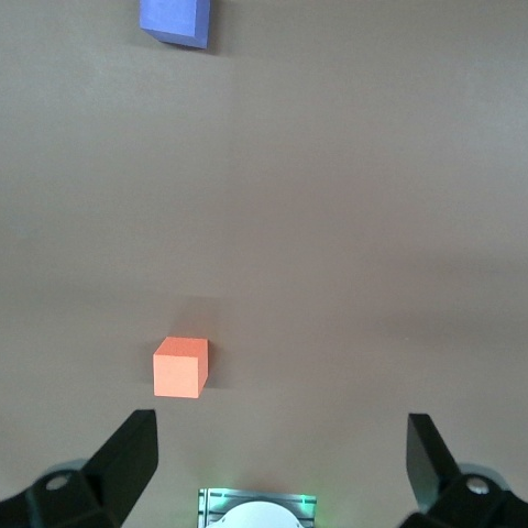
**I want a half-size crop that includes the blue block at <173, 21>. Which half do I discard, left or right?**
Right.

**Scanning the photo bottom row first and moving up, which gets encountered earlier, the orange block at <180, 360> or the blue block at <173, 21>?**
The orange block.

**Would shoving the blue block at <173, 21> leftward bring it closer to the middle of the picture?**
No.

**Which side border of the image, left or right, has more space between it and the orange block at <180, 360>?**
Right.

**When handing tools across in bottom-to-top image order, which of the orange block at <180, 360> or the blue block at <173, 21> passes over last?**
The blue block.

